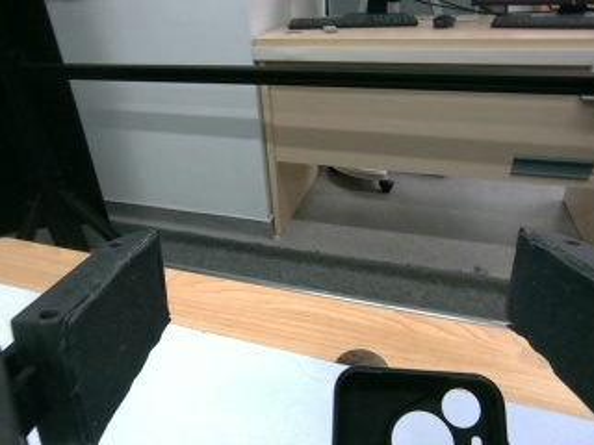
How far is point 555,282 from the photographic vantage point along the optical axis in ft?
0.267

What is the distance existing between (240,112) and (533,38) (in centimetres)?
88.7

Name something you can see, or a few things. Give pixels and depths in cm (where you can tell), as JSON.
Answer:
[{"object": "case", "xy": [364, 410], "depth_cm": 19.8}, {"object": "black frame bar", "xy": [374, 78], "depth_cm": 89.7}, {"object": "wooden desk", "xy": [468, 121], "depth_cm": 119.2}, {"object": "small dark knot", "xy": [359, 358]}]

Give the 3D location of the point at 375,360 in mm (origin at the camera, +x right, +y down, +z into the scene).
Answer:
(72, 127, 368)

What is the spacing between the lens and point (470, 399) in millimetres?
305

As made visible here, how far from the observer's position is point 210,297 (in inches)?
17.79

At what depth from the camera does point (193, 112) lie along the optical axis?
1431mm

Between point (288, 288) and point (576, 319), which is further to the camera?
point (288, 288)

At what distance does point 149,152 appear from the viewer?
5.211 ft

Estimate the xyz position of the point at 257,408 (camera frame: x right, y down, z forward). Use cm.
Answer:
(-3.1, 14.4, 31.0)

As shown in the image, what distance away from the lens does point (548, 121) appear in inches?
44.13

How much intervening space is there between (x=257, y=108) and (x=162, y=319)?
1.328 m

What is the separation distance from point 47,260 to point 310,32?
3.575 feet

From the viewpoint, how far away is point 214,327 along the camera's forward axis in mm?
413

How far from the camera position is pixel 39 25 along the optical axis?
1167 millimetres

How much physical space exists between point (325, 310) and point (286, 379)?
0.108 m

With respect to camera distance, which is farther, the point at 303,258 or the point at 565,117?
the point at 303,258

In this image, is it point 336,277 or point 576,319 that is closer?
point 576,319
